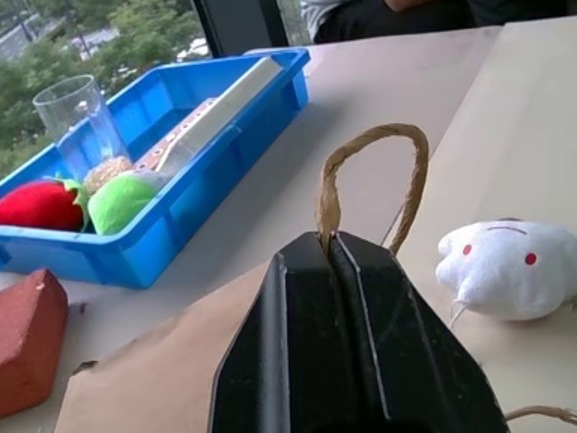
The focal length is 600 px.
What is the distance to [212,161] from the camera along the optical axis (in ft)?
1.656

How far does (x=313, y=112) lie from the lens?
0.642 metres

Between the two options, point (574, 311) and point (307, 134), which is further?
point (307, 134)

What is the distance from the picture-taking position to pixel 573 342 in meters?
0.306

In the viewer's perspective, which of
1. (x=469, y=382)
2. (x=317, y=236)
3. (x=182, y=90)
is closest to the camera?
(x=469, y=382)

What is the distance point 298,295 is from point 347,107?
0.574m

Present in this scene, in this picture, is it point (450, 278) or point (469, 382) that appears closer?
point (469, 382)

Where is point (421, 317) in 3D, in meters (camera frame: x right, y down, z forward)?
(0.015, 0.012, 0.070)

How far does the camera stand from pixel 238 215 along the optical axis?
0.510 m

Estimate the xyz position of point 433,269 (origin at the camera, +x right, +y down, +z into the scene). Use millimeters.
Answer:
(91, 34, 379)

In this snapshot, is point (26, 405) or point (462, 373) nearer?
point (462, 373)

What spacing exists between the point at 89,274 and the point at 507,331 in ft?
1.026

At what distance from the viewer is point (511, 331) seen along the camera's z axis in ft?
1.056

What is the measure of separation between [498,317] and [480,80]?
346mm

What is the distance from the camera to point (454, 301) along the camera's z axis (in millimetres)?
350

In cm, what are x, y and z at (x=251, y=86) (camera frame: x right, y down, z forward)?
(-3.7, -12.7, 58.4)

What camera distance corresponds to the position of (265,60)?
61.9 cm

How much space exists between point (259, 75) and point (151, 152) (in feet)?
0.433

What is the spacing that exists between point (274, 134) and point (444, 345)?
0.543 m

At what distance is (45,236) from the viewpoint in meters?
0.452

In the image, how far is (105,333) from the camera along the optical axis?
1.413 feet

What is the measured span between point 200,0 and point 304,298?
55.00 inches

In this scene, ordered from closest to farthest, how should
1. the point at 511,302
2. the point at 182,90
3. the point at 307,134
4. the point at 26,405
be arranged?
the point at 511,302
the point at 26,405
the point at 307,134
the point at 182,90
